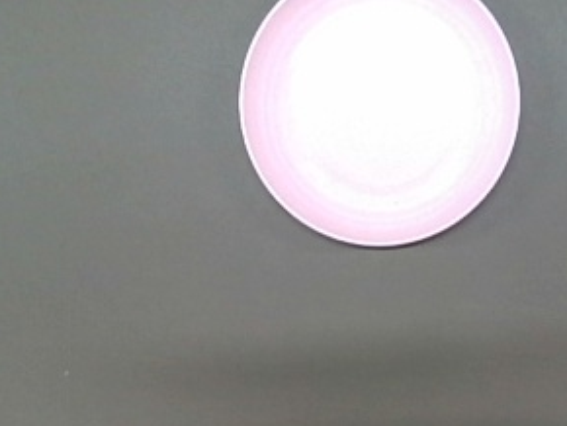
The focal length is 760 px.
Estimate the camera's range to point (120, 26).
59.6 centimeters

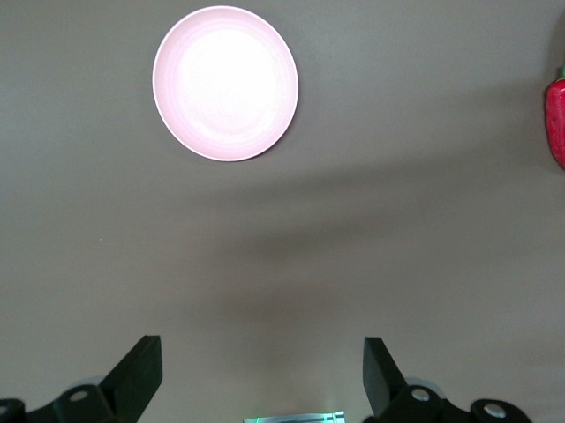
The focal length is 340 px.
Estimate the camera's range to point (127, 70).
47.9 centimeters

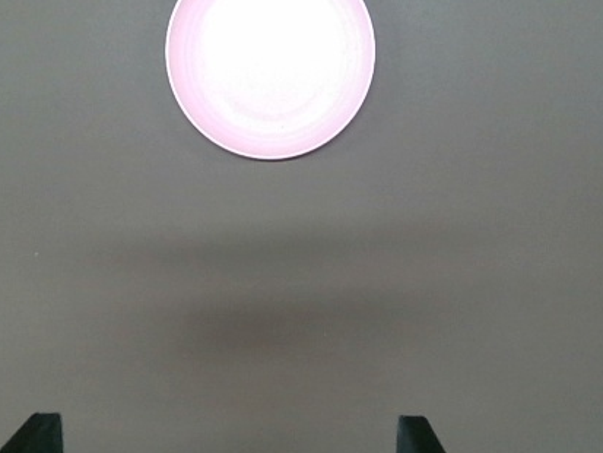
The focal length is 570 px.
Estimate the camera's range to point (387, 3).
54.4 centimeters

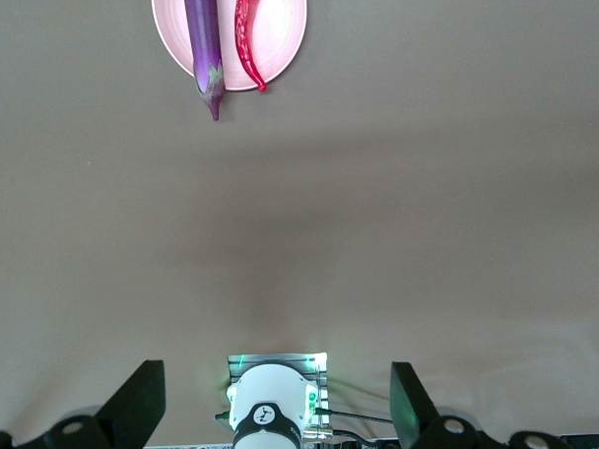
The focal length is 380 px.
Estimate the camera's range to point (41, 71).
54.4 centimeters

